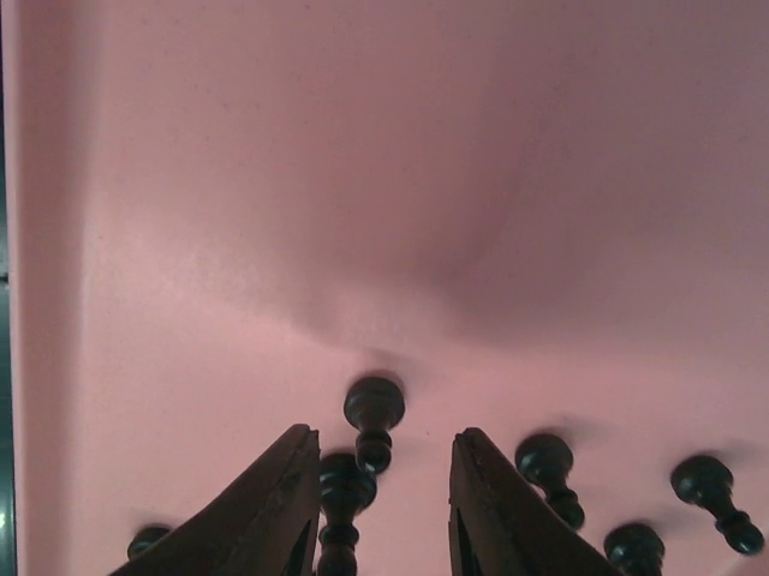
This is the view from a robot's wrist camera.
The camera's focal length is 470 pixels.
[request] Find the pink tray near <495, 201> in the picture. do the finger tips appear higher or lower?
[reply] Lower
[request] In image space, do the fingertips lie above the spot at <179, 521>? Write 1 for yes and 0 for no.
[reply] 1
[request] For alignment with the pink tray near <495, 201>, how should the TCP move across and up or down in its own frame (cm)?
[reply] Right 2.2 centimetres, up 4.5 centimetres
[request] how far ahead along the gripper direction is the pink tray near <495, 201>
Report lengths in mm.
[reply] 29 millimetres
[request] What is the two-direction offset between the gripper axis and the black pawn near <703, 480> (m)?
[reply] Right 0.088 metres, down 0.034 metres
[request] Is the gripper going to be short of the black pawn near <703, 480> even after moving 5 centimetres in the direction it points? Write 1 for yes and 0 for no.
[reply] 0
